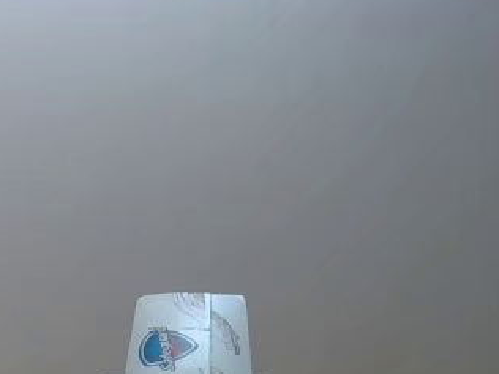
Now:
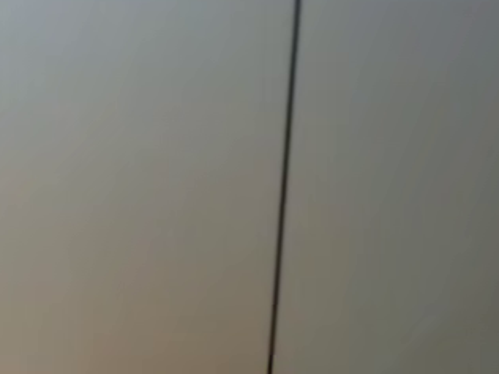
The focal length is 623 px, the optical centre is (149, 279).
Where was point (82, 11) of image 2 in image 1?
[326, 257]
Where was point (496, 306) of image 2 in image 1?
out of view
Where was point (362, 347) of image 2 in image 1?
out of view
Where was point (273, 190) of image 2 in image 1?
out of view
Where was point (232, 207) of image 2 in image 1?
out of view
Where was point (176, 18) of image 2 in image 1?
[421, 266]
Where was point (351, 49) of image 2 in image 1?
out of view
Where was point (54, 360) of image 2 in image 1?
out of view
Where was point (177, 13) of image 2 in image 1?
[423, 262]
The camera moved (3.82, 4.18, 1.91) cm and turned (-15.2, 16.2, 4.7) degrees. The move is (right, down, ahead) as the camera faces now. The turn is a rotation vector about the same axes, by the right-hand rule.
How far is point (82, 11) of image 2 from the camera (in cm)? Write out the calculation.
Same point in image 1: (326, 257)
Lens distortion: small
With the camera's turn undone = (326, 257) rotated by (15.2, -16.2, -4.7) degrees = (139, 82)
Parallax in y = 82 − 11 = 71 px
Pixels from centre = 82 − 279 = -197 px
Depth = (focal length × move down − pixels from centre × move ahead) ÷ parallax = (623 × 4.18 − (-197) × 1.91) ÷ 71 = (2604.14 − (-376.27)) ÷ 71 = 2980.41 ÷ 71 = 42.0 cm
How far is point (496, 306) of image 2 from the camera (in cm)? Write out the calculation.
Same point in image 1: out of view, so can't triangulate
Depth ≈ 45.5 cm
